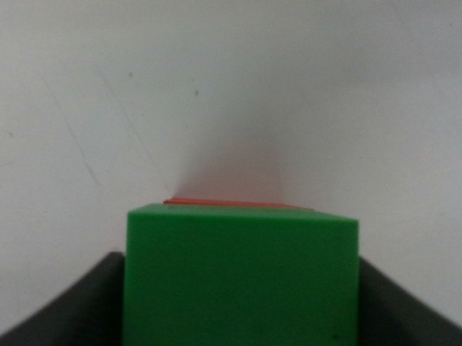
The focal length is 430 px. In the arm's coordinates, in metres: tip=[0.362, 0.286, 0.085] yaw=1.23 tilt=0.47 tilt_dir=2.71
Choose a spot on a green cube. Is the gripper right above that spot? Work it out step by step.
Green cube: at (241, 273)
Where the gripper would land: (225, 293)
Error right in the picture ≈ 0.001 m
Error up in the picture ≈ 0.008 m
Picture right, in the arm's axes = (cos(yaw), sin(yaw)) = (cos(1.23), sin(1.23)) = (0.334, 0.942)
Picture up, in the arm's axes = (-sin(yaw), cos(yaw)) = (-0.942, 0.334)
Move = error right × picture right + error up × picture up = 0.001 × (0.334, 0.942) + 0.008 × (-0.942, 0.334) = (-0.007, 0.004) m
Goal = tip + move = (0.362, 0.286) + (-0.007, 0.004) = (0.355, 0.290) m
Length of the move = √((-0.007)² + 0.004²) = 0.008 m
Lined up (within 0.02 m)? 0.008 < 0.02, so yes
